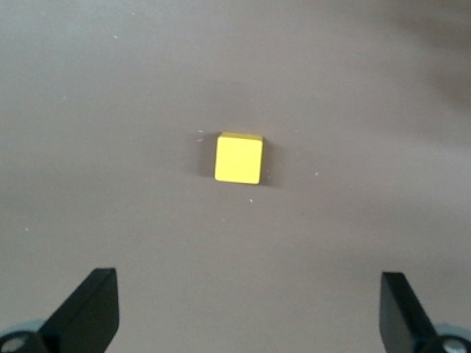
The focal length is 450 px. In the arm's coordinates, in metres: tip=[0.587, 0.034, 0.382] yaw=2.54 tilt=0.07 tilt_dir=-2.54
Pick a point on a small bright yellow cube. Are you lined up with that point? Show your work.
Small bright yellow cube: at (237, 149)
Spot straight below the gripper: (264, 151)
Offset right in the picture ≈ -0.028 m
Offset up in the picture ≈ 0.009 m
Picture right, in the arm's axes = (cos(yaw), sin(yaw)) = (cos(2.54), sin(2.54)) = (-0.824, 0.566)
Picture up, in the arm's axes = (-sin(yaw), cos(yaw)) = (-0.566, -0.824)
Move = offset right · picture right + offset up · picture up = -0.028 · (-0.824, 0.566) + 0.009 · (-0.566, -0.824) = (0.018, -0.023) m
New position = tip + move = (0.587, 0.034) + (0.018, -0.023) = (0.605, 0.011) m
Distance to move = √(0.018² + (-0.023)²) = 0.029 m
Lined up (within 0.02 m)? 0.029 ≥ 0.02, so no
